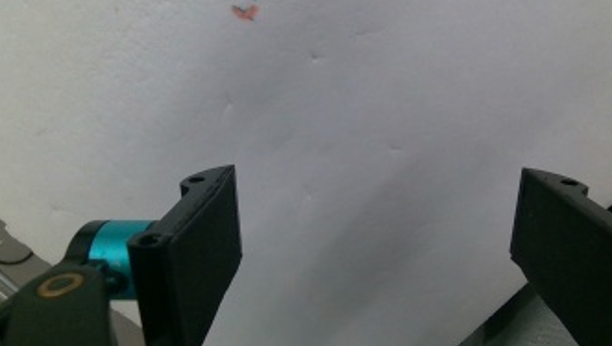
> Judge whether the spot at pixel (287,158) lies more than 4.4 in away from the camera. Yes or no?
yes
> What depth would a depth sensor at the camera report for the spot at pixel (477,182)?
about 5.9 in
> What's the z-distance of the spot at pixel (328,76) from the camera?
about 5.9 in
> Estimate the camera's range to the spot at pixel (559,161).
about 5.7 in
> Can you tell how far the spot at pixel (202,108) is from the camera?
about 6.2 in
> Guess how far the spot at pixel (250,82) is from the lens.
about 6.1 in
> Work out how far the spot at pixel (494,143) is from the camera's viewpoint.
about 5.7 in
